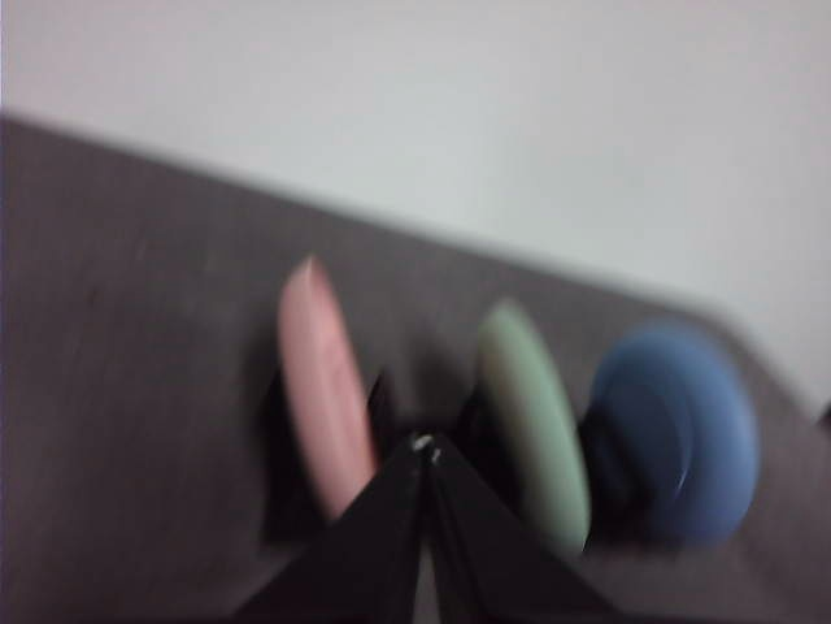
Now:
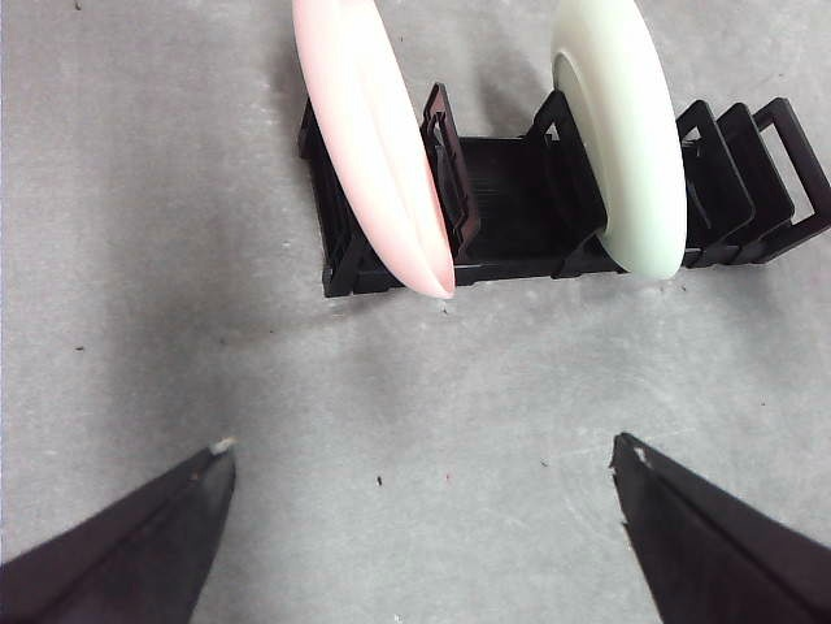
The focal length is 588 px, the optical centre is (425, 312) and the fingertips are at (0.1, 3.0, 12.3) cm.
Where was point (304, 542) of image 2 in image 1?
out of view
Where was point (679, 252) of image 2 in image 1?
[583, 521]
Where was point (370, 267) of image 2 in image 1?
[308, 518]
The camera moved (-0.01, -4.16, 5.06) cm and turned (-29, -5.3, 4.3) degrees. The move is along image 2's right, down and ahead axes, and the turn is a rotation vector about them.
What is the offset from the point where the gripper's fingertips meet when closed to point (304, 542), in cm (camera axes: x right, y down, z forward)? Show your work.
Same point in image 1: out of view, so can't triangulate
Estimated depth ≈ 32.0 cm
Right of the camera = (x - centre x) * depth / focal length = (304 - 425) * 32.0 / 588 = -6.6 cm
Down from the camera = (y - centre y) * depth / focal length = (542 - 312) * 32.0 / 588 = 12.5 cm
Offset = (right, down, depth) - fingertips = (-6.6, 12.5, 32.0) - (0.1, 3.0, 12.3) = (-6.7, 9.5, 19.7) cm
Would the fingertips close on that exact spot? no
